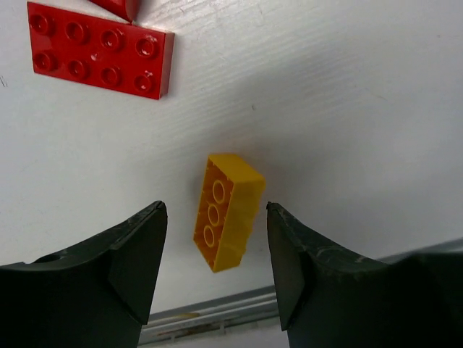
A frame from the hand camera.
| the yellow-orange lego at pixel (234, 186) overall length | 70 mm |
